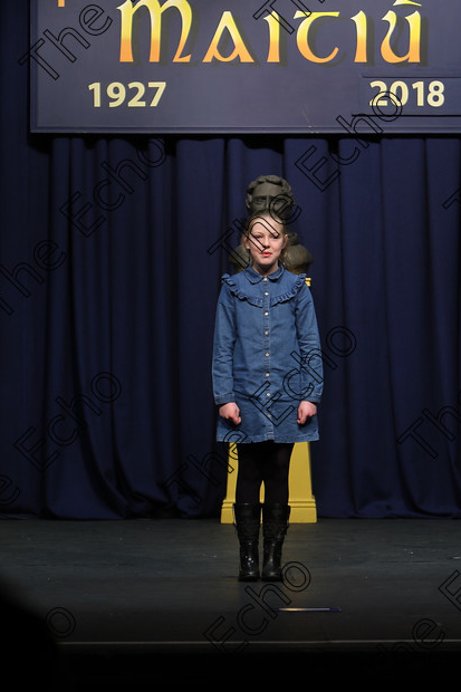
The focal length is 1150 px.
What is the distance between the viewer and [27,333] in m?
5.23

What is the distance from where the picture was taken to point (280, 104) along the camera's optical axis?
5.12 meters

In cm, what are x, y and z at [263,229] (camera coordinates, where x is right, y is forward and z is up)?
(11, 366, 37)

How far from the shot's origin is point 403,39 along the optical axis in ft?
16.9

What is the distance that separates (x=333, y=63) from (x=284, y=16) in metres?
0.30

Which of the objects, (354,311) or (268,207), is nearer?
(268,207)

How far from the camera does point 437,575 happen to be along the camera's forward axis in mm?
3809

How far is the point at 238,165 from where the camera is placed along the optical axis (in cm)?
517

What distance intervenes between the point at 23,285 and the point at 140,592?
2081 millimetres

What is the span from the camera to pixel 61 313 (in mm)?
5195

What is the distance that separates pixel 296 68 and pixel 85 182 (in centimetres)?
108

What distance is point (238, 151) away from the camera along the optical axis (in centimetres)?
518

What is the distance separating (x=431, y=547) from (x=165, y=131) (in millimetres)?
2169

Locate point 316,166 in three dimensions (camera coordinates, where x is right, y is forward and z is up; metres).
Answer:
(0.39, 5.17, 0.81)

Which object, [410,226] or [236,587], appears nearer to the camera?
[236,587]

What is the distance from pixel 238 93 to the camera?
16.8 ft

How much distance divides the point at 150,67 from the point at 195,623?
2911 mm

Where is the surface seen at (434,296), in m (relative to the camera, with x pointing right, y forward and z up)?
(0.92, 5.14, 0.22)

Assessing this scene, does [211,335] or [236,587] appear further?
[211,335]

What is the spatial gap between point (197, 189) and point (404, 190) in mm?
942

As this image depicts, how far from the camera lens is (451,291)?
516 centimetres
